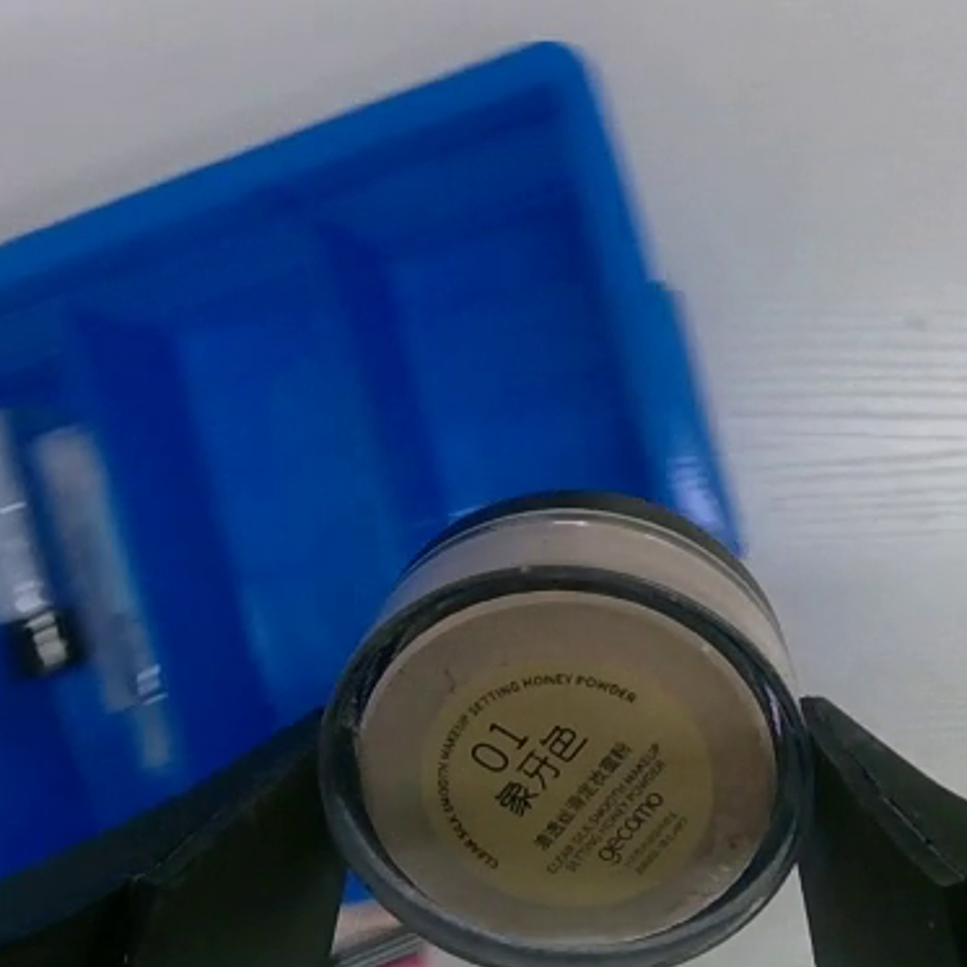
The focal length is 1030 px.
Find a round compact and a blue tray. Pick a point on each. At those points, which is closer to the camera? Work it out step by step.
Round compact: pixel (566, 763), depth ~ 12.6 cm
Blue tray: pixel (382, 322), depth ~ 32.8 cm
Depths: 12.6 < 32.8
Closer to the camera: round compact
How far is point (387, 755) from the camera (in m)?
0.126
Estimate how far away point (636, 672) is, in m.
0.120
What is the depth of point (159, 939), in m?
0.083
